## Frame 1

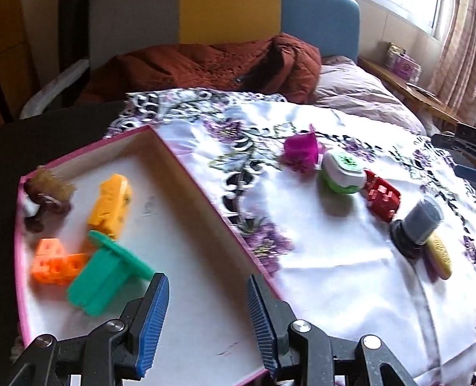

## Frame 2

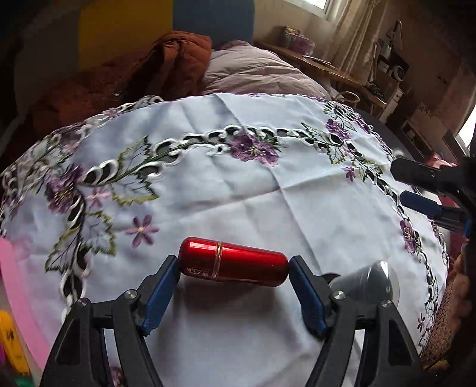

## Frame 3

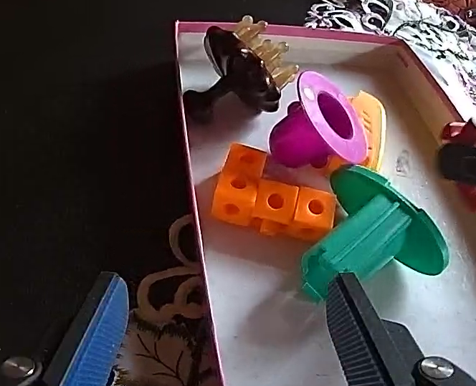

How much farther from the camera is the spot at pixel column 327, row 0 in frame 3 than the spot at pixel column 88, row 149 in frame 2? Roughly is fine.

257 millimetres

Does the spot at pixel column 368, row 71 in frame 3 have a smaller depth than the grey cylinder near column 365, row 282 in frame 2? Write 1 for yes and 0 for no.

0

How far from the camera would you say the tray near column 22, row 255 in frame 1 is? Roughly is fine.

163 millimetres

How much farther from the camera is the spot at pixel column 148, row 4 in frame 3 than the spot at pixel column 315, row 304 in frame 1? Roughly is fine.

172 millimetres

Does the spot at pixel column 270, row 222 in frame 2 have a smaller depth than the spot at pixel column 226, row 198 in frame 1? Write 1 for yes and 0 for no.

1

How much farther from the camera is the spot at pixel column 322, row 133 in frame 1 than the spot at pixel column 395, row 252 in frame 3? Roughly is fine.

199 millimetres

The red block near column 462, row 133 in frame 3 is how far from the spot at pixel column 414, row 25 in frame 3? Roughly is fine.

272 millimetres

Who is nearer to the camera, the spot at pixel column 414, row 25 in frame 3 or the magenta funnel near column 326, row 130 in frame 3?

the magenta funnel near column 326, row 130 in frame 3

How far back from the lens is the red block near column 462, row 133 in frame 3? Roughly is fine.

207 millimetres

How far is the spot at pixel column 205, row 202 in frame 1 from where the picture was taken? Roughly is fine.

225 millimetres

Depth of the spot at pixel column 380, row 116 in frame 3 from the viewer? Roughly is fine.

267 millimetres

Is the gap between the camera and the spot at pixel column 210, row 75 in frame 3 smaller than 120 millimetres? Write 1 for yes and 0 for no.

0

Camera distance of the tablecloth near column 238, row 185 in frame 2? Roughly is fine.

179 millimetres

